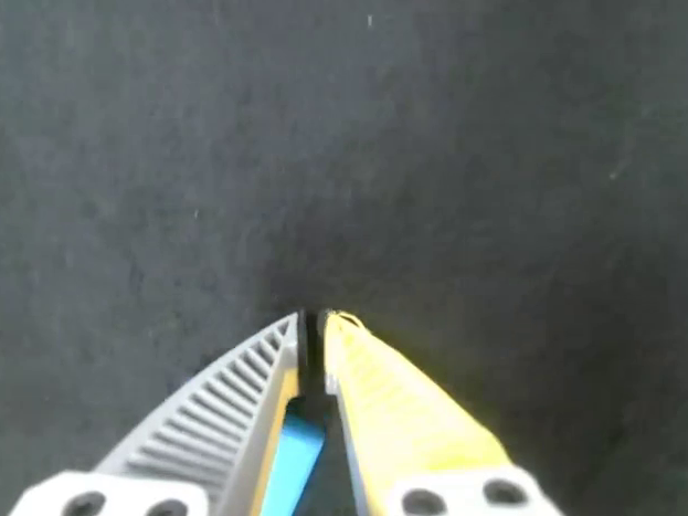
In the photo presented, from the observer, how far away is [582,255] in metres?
0.112

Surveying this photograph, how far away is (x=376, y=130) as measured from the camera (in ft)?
0.352

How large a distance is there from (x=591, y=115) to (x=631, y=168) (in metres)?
0.014

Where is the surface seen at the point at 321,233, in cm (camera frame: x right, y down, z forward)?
(-0.5, -0.5, 11.1)

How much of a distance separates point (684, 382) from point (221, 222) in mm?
112

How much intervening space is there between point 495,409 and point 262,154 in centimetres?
7.9

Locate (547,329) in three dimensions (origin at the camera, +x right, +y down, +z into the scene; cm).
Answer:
(4.6, 1.6, 11.5)

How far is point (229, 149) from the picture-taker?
10.7 centimetres

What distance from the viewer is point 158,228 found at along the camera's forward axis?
0.361 ft

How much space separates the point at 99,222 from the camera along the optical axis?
10.9cm

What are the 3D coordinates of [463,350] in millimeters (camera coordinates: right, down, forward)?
(27, 21, 116)

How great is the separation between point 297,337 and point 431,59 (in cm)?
6.6

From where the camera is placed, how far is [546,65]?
0.105m

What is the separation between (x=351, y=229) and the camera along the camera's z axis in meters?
0.111

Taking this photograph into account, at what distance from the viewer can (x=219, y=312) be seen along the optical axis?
4.46 inches

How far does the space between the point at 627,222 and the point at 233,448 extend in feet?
0.306

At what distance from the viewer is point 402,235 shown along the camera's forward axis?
111 millimetres

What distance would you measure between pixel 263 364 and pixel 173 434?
0.90 inches
